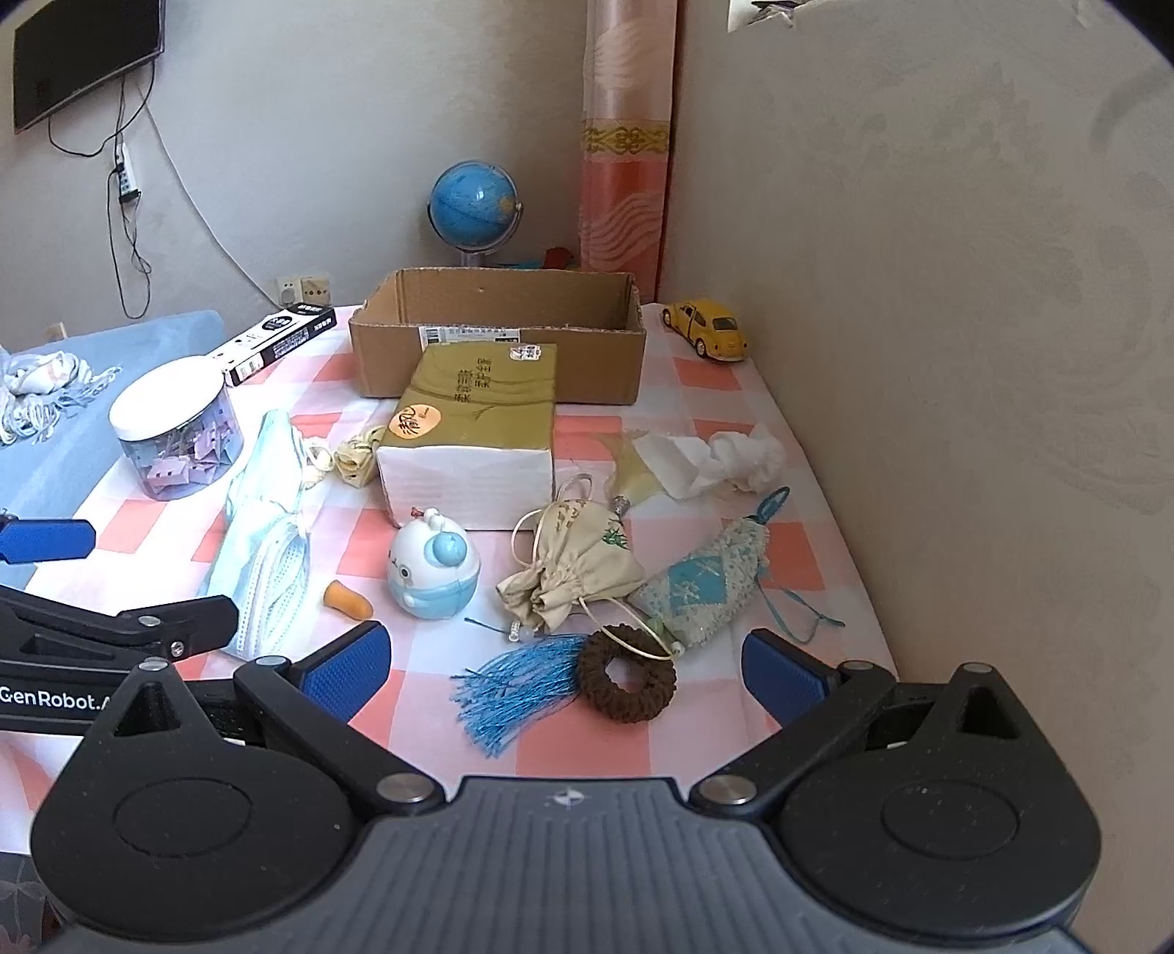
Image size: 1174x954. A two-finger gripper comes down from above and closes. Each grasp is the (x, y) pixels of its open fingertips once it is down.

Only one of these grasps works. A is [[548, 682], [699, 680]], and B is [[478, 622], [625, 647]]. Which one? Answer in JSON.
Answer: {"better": "A", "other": "finger_hits_object"}

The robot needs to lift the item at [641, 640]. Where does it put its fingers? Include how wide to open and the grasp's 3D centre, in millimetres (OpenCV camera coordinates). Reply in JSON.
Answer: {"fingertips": [[553, 667], [696, 693]], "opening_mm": 66, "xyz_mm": [26, 80, 236]}

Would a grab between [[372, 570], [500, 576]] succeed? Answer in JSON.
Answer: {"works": true}

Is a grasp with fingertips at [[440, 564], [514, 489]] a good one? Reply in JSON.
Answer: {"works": false, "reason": "blocked"}

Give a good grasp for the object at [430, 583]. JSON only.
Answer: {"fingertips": [[368, 592], [500, 562]]}

